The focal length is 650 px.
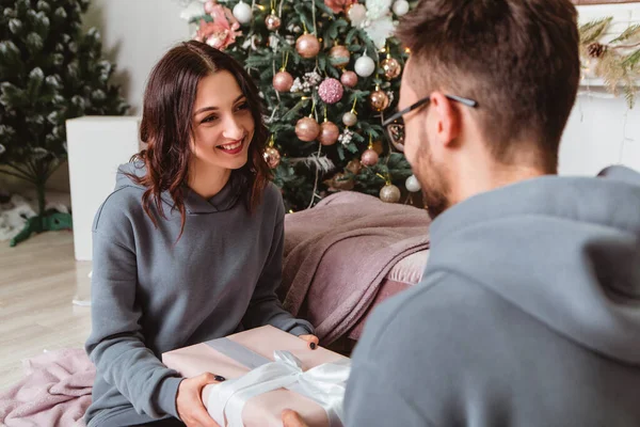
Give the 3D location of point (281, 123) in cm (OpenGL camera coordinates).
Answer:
(-17, 39, -280)

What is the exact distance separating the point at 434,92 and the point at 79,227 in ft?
9.77

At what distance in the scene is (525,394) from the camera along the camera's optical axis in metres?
0.59

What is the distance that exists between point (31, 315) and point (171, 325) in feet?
4.64

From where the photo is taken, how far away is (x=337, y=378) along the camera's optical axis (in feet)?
3.74

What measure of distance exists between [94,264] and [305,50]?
1498 mm

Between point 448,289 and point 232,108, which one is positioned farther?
point 232,108

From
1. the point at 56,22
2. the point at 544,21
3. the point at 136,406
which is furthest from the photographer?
the point at 56,22

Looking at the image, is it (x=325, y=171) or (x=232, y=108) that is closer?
(x=232, y=108)

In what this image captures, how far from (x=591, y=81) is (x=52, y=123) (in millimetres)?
2859

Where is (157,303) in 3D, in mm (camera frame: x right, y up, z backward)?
(-362, -201, -1453)

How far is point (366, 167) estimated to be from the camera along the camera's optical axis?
2.92 metres

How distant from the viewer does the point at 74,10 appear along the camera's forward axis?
3842mm

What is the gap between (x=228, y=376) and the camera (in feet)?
3.97

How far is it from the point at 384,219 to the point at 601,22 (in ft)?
4.36

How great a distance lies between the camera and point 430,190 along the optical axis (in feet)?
2.58

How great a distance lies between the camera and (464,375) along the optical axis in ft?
1.93

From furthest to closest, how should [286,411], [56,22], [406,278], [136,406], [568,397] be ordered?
[56,22], [406,278], [136,406], [286,411], [568,397]

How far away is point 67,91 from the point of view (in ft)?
12.7

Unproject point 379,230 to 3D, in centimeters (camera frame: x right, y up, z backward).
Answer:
(18, -5, -198)

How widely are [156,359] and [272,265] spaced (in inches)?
17.7

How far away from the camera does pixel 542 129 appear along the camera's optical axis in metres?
0.73

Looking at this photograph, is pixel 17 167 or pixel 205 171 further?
pixel 17 167
